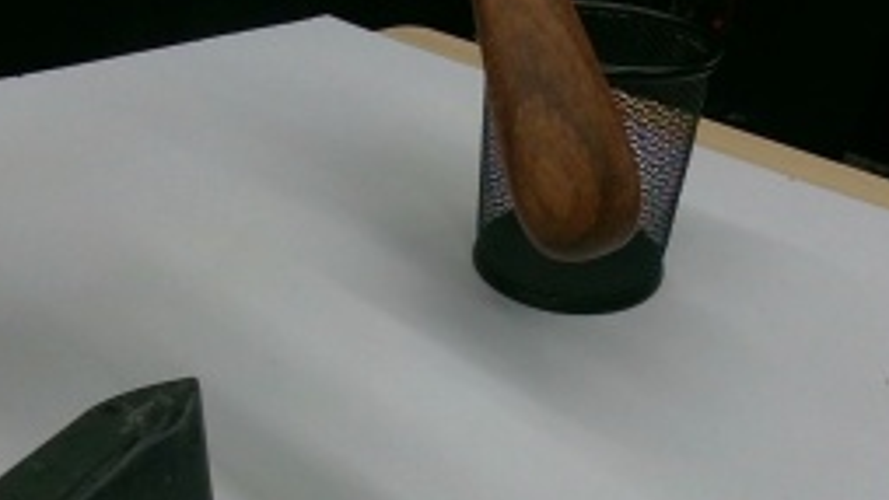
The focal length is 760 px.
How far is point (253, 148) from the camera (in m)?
0.407
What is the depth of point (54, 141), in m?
0.399
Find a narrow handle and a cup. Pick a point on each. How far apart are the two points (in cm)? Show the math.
Narrow handle: pixel (561, 131), depth ≈ 16.1 cm
Cup: pixel (652, 50), depth ≈ 28.9 cm
Gap across the image ≈ 8.5 cm
Depth gap = 28.9 − 16.1 = 12.8 cm
Distance = √(gap across the image² + depth gap²) = √(8.5² + 12.8²) = 15.4 cm
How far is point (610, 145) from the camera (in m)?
0.163
